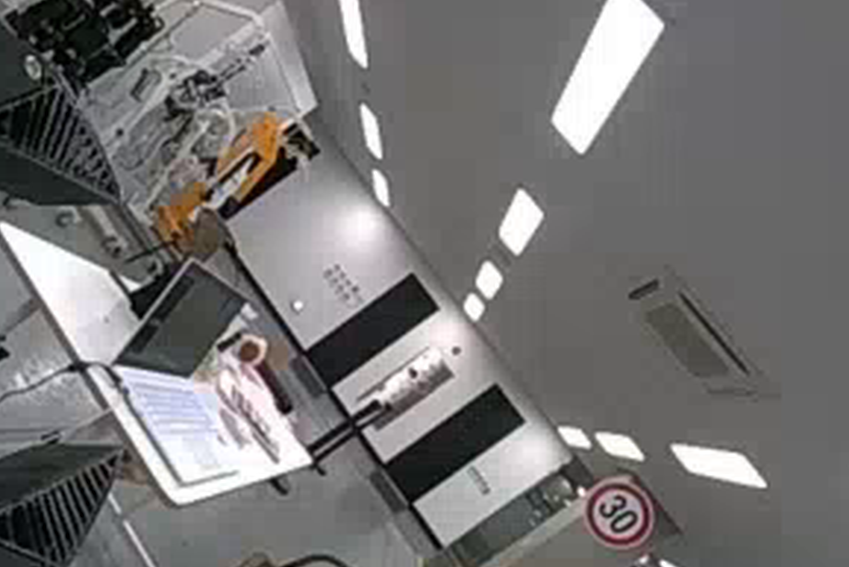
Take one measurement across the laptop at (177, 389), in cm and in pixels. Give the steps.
True size ≈ 35.1 cm
Edge pixels: (173, 470), (184, 265)
Size in the image = √((184 - 173)² + (470 - 265)²) = 205 px
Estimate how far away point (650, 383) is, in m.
4.946
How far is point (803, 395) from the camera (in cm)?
325.6
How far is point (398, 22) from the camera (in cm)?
473.6
